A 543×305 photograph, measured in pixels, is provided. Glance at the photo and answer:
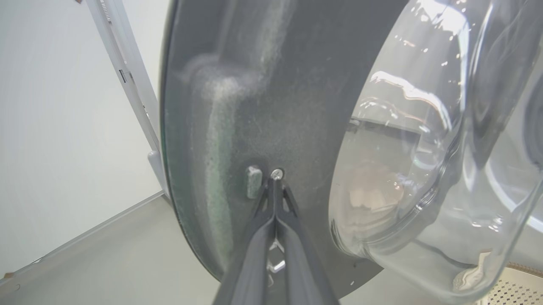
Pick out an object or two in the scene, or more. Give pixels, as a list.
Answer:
- washing machine door (254, 105)
- small grey nub (253, 181)

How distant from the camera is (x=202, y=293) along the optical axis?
48.4 centimetres
